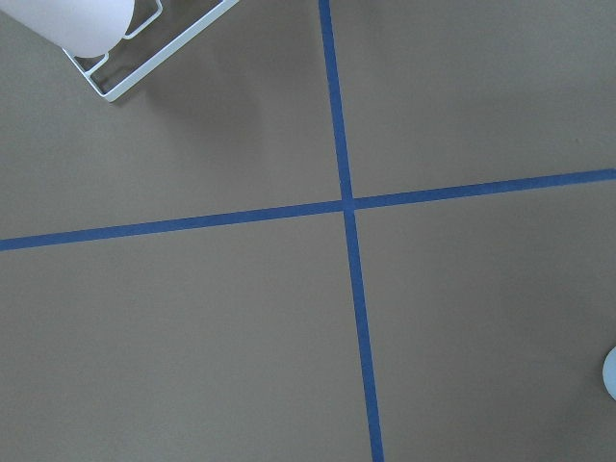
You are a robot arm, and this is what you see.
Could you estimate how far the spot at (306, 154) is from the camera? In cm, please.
Roughly 39.9cm from the viewpoint.
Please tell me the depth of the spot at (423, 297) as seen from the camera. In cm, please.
The spot at (423, 297) sits about 38.9cm away.
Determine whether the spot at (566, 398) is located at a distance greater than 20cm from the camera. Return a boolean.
true
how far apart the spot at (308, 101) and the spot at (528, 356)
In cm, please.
That's roughly 29.3cm.
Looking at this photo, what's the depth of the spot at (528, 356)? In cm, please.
Around 38.3cm.
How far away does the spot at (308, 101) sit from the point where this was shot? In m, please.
I'd say 0.400m.
